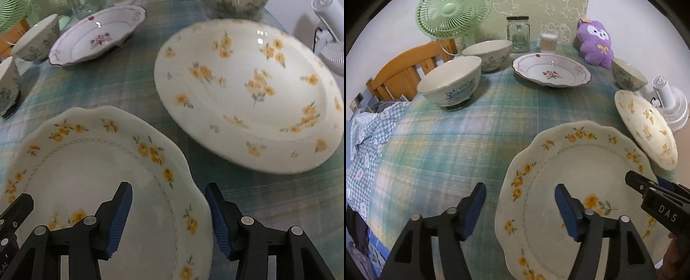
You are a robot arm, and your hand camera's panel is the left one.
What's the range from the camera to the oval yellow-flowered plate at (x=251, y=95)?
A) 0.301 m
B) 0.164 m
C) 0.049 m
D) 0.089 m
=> B) 0.164 m
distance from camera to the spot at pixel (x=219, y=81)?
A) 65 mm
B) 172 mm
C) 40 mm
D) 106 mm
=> B) 172 mm
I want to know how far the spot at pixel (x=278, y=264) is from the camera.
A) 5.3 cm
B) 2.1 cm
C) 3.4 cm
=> A) 5.3 cm
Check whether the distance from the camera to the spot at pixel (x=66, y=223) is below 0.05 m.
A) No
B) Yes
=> A) No
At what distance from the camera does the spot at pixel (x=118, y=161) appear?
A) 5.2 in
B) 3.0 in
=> A) 5.2 in
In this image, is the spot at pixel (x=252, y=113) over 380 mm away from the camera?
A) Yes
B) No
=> B) No
